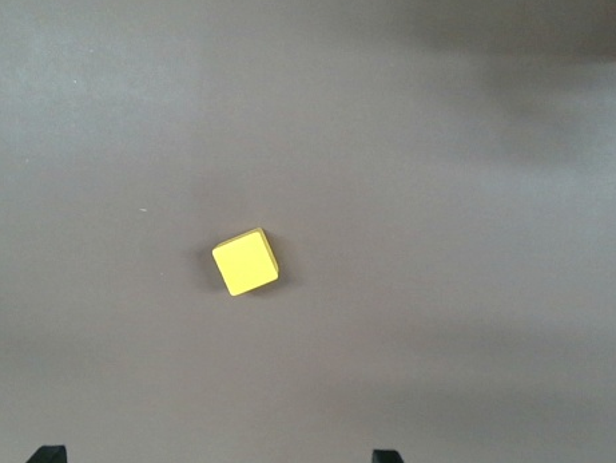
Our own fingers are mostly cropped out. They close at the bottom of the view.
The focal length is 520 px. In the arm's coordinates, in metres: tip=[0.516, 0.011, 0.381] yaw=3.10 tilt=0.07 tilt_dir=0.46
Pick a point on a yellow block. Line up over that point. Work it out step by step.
Yellow block: at (245, 258)
Spot straight below the gripper: (266, 283)
Gap right in the image ~ -0.020 m
Gap up in the image ~ 0.023 m
Image right, in the arm's axes = (cos(yaw), sin(yaw)) = (cos(3.10), sin(3.10)) = (-0.999, 0.042)
Image up, in the arm's axes = (-sin(yaw), cos(yaw)) = (-0.042, -0.999)
Move = gap right * image right + gap up * image up = -0.020 * (-0.999, 0.042) + 0.023 * (-0.042, -0.999) = (0.019, -0.024) m
Target = tip + move = (0.516, 0.011) + (0.019, -0.024) = (0.535, -0.013) m
Length of the move = sqrt(0.019**2 + (-0.024)**2) = 0.031 m
Lined up before the move (within 0.02 m)? 0.031 >= 0.02, so no
